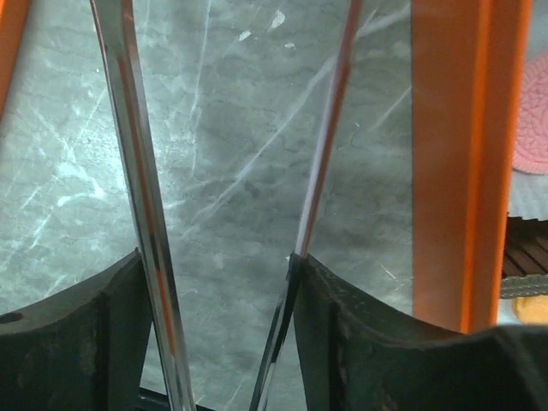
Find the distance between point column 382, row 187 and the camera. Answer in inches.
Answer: 6.4 inches.
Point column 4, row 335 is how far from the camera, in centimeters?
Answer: Its depth is about 5.4 centimeters.
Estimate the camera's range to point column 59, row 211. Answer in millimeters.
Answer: The camera is 166 millimeters from point column 59, row 211.
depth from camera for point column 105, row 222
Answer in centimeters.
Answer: It's roughly 16.9 centimeters from the lens.
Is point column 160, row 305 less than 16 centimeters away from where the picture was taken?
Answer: Yes.
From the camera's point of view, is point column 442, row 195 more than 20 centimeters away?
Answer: No.
